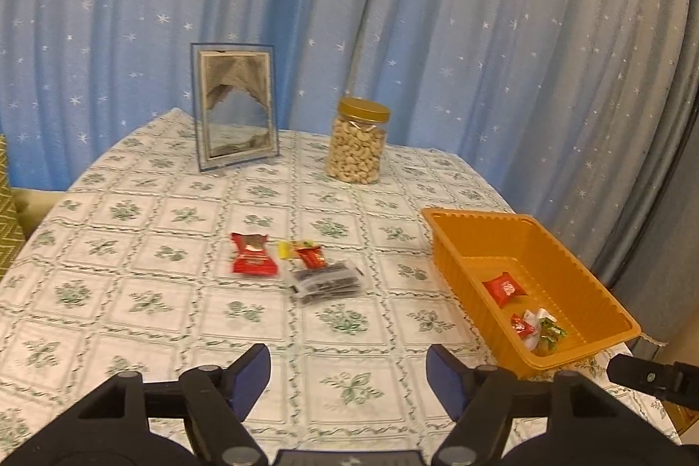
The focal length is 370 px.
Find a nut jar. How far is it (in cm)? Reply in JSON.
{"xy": [357, 132], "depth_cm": 60.9}
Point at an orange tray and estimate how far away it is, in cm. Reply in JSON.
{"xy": [476, 246], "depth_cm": 51.9}
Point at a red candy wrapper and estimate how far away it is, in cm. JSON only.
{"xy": [253, 259], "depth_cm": 39.8}
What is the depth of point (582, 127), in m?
1.00
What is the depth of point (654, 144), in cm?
98.0
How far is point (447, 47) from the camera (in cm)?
80.1
